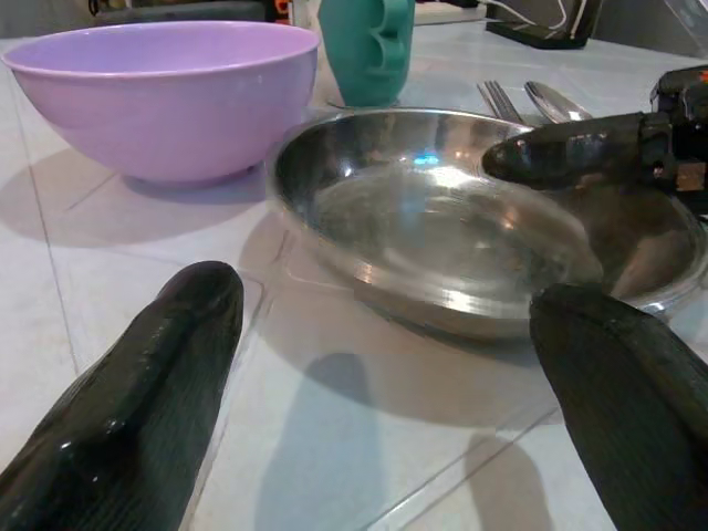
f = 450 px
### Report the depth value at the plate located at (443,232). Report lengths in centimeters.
about 19.7 centimeters

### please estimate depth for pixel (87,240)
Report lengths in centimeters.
about 19.3 centimeters

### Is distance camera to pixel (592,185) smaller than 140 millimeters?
no

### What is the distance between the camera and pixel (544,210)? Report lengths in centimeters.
about 20.5 centimeters

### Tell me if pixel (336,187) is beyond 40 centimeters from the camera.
no

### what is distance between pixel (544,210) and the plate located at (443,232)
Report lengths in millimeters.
about 50 millimeters

